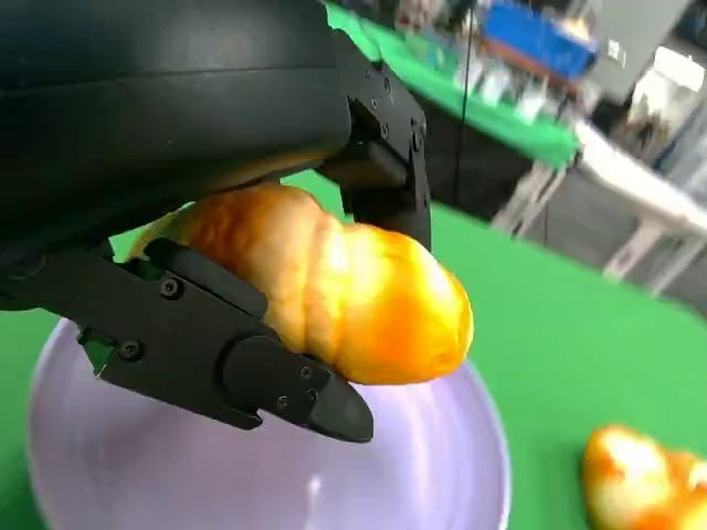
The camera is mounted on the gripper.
What's the camera's distance to the plate seen at (x=420, y=465)? (Use "missing" if it's out of view.) -> 20 cm
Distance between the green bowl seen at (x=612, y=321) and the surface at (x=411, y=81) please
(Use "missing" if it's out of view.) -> missing
Can you tell how far the surface at (x=542, y=176) is from the camera? -> 94 cm
